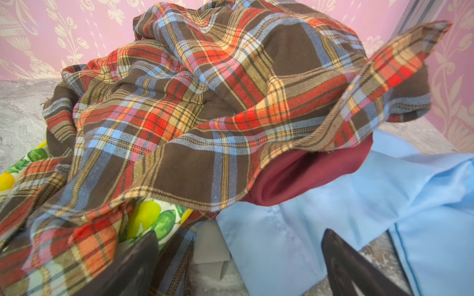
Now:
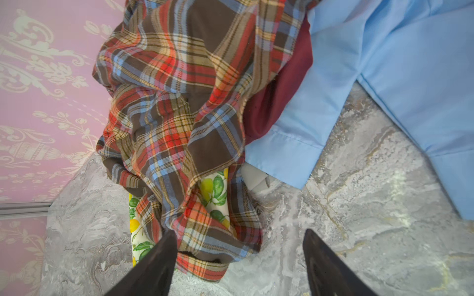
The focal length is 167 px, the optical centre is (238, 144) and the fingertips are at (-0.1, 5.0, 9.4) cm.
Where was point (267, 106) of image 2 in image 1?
[288, 175]
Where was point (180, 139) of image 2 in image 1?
[164, 130]
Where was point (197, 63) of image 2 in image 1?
[249, 74]
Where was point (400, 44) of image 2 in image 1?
[450, 224]
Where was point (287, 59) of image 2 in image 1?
[352, 145]
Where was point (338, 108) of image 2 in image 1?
[361, 243]
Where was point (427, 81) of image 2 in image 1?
out of view
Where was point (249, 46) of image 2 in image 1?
[320, 99]
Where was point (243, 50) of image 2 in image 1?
[311, 98]
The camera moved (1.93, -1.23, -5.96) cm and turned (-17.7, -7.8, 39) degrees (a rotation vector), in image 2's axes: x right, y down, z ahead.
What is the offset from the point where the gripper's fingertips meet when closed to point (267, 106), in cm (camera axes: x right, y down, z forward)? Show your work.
Match in image 1: (288, 175)
Lens distortion: small
Without the rotation = (288, 175) rotated by (17.7, 7.8, -39) degrees = (305, 78)
Disparity in x = 305 - 267 = 38 px
Pixels from centre = 305 - 238 = 67 px
Depth = (focal length · move right - pixels from centre · move ahead) / disparity = (167 · 1.93 - 67 · (-5.96)) / 38 = (322.31 - (-399.32)) / 38 = 721.63 / 38 = 19.0 cm
Right of the camera ≈ 3.3 cm
Down from the camera ≈ -4.1 cm
From the fingertips = (right, down, depth) - fingertips = (3.3, -4.1, 19.0) - (-0.1, 5.0, 9.4) = (3.4, -9.1, 9.6) cm
If I closed now, would that point be between the fingertips? no
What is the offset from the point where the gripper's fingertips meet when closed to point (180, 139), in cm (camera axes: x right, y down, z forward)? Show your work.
Match in image 1: (164, 130)
Lens distortion: small
Without the rotation = (164, 130) rotated by (17.7, 7.8, -39) degrees = (177, 124)
Disparity in y = 124 - 139 = -15 px
Pixels from centre = 124 - 144 = -20 px
Depth = (focal length · move down - pixels from centre · move ahead) / disparity = (167 · (-1.23) - (-20) · (-5.96)) / (-15) = (-205.41 - 119.2) / (-15) = -324.61 / (-15) = 21.6 cm
Right of the camera = (x - centre x) · depth / focal length = (180 - 238) · 21.6 / 167 = -7.5 cm
Down from the camera = (y - centre y) · depth / focal length = (139 - 144) · 21.6 / 167 = -0.6 cm
From the fingertips = (right, down, depth) - fingertips = (-7.5, -0.6, 21.6) - (-0.1, 5.0, 9.4) = (-7.4, -5.6, 12.2) cm
If I closed now, would that point be between the fingertips? no
